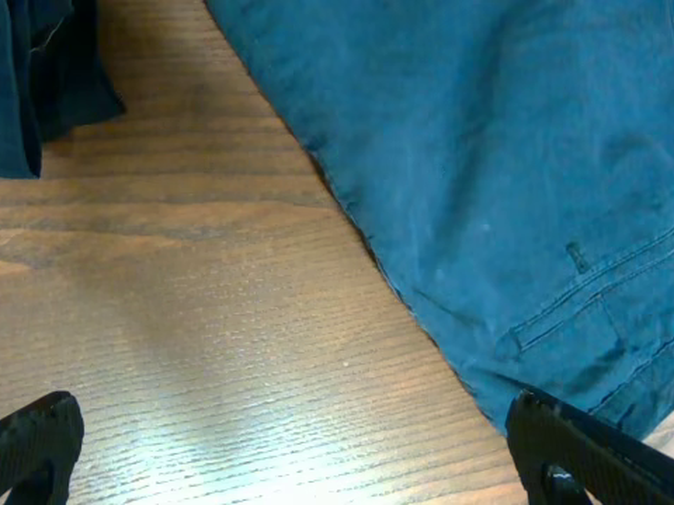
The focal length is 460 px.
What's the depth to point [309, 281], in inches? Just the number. 10.0
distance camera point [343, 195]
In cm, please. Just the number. 26.2
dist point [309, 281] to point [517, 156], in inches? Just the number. 6.3
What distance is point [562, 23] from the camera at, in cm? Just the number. 32.2
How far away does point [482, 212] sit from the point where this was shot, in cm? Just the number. 29.1
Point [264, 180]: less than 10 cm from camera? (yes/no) no
